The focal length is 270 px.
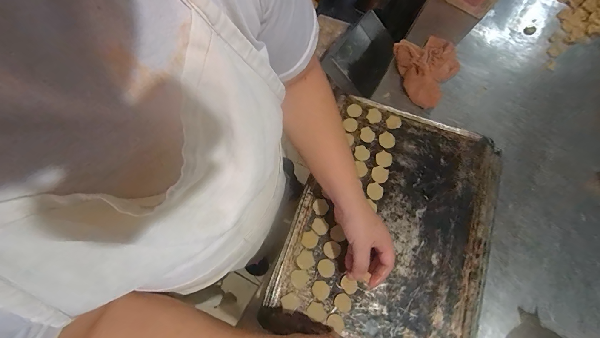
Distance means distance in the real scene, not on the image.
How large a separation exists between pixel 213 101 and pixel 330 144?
0.230 metres

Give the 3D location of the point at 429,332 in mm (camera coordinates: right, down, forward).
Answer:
(218, 276, 462)

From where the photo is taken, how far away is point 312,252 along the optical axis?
19.49 inches

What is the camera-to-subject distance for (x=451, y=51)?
0.621 metres

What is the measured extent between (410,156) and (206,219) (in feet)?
1.492

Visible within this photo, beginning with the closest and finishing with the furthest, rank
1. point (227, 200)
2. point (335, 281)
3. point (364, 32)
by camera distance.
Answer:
point (227, 200)
point (335, 281)
point (364, 32)

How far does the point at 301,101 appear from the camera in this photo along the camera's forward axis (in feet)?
1.269

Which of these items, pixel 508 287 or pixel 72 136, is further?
pixel 508 287

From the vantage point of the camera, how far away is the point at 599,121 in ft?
2.016

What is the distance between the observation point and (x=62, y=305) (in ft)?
0.628

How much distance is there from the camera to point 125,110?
0.557ft

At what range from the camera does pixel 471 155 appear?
0.558 metres

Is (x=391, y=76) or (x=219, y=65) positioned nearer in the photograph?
(x=219, y=65)

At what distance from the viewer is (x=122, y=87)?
16.3cm

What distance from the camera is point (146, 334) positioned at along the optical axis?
0.303 m

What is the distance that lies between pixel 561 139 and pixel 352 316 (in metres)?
0.594

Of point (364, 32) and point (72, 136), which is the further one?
point (364, 32)

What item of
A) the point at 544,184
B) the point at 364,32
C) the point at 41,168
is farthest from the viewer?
the point at 364,32

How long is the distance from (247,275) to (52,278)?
0.580 meters

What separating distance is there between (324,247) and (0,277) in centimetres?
41.0

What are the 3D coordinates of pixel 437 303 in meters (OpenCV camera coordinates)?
(0.238, 0.232, 0.474)

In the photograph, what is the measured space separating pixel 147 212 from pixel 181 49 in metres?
0.107

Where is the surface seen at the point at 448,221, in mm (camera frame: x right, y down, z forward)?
(275, 98, 509)
